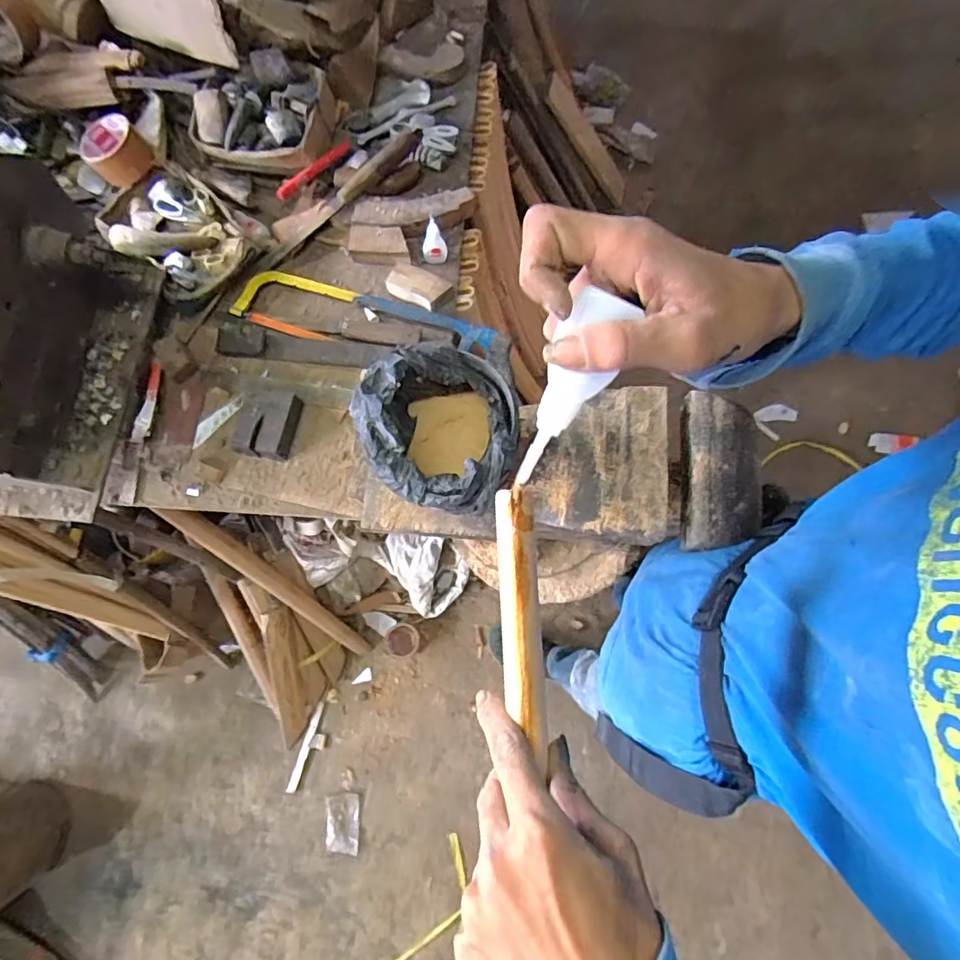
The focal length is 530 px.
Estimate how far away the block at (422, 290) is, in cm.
78.0
